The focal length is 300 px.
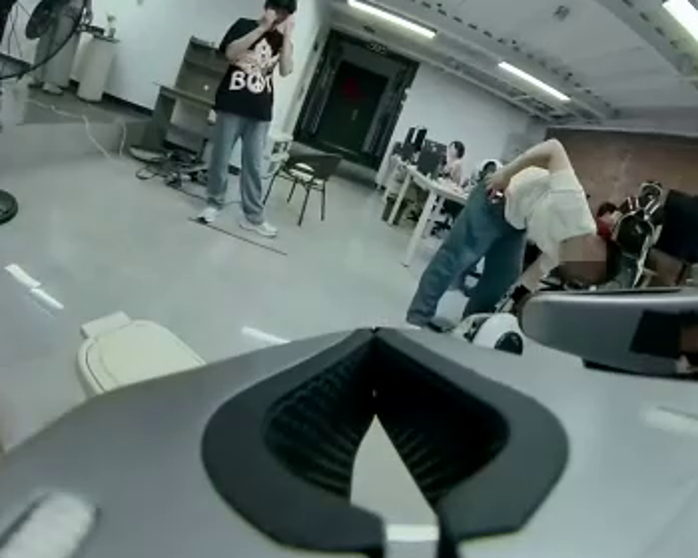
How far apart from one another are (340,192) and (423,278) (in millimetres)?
2888

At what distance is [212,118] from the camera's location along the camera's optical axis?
2.44m

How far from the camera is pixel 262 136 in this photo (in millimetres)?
1842

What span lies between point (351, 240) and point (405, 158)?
5.966 feet

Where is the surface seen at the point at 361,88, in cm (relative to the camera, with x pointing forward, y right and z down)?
(424.4, 17.1, -309.2)

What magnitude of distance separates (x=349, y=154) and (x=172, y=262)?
3888 mm

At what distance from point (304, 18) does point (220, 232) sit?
9.439 feet

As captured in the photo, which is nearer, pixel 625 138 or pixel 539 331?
pixel 539 331

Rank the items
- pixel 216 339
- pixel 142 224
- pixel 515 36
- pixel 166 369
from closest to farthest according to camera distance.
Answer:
pixel 166 369 → pixel 216 339 → pixel 142 224 → pixel 515 36

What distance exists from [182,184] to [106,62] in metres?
1.83

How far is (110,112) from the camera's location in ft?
7.46

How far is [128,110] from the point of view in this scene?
2.62 meters

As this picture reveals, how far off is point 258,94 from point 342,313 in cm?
145.7

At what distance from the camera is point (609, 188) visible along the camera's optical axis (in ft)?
11.29

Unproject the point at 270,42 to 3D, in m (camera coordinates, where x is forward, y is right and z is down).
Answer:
(1.494, -0.548, -1.455)

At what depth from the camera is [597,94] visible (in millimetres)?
3153

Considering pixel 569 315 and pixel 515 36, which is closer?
pixel 569 315

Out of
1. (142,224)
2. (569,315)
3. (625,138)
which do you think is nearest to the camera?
(569,315)

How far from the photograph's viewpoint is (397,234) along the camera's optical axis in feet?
10.92

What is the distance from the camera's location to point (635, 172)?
3036mm

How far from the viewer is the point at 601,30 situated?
1700 mm

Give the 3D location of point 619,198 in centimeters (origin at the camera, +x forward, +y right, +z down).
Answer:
(327.9, 389.7, -90.5)

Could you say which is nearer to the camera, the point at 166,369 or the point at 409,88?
the point at 166,369
